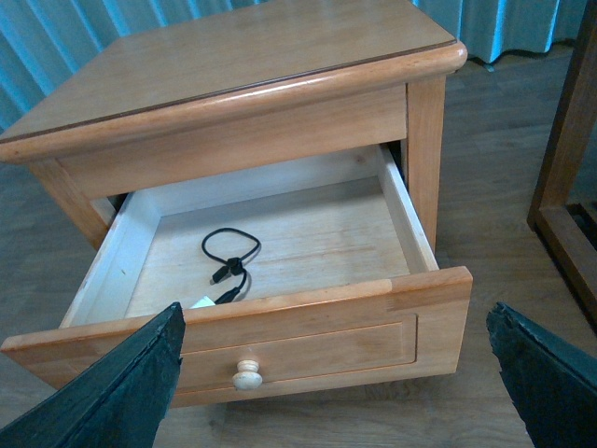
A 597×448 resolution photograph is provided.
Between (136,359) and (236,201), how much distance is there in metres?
0.494

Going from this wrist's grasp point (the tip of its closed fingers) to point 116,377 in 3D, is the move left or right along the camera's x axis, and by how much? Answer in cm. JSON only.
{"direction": "left", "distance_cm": 4.3}

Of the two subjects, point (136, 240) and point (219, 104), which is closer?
point (219, 104)

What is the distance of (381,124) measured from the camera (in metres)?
0.394

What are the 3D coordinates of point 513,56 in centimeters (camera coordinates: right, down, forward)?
(81.0, -65.0, 139.1)

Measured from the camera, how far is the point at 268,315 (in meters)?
0.275

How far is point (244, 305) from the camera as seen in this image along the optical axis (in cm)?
27.9

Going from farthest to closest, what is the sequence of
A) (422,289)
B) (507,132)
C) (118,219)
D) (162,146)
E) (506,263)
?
(507,132) → (506,263) → (118,219) → (162,146) → (422,289)

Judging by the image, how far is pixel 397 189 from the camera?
0.401 meters

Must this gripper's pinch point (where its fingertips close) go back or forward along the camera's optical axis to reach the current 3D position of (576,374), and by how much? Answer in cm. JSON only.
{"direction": "back", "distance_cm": 2.9}

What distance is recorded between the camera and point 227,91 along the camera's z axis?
365mm

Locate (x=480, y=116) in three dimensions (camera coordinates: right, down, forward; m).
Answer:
(0.561, -0.347, 1.140)

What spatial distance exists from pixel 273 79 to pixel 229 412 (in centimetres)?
54.8

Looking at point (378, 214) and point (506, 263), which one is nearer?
point (378, 214)

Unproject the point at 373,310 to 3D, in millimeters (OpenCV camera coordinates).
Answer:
(56, 61, 279)

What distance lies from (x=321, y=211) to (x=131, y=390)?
43.9 cm

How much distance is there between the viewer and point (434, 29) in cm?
37.7

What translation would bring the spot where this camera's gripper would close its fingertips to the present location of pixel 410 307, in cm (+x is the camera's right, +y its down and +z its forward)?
(7.6, 3.7, 17.8)

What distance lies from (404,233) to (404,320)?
129 mm

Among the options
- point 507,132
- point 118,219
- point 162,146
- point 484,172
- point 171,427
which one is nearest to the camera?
point 162,146

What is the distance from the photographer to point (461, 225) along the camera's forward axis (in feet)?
2.748

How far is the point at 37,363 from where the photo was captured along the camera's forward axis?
0.314m

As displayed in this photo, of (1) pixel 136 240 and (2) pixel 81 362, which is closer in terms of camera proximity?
(2) pixel 81 362

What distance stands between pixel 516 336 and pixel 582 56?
0.664 meters

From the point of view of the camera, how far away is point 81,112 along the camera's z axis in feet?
1.309

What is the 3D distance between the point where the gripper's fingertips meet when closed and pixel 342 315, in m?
0.187

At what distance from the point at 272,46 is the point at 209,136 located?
14.7cm
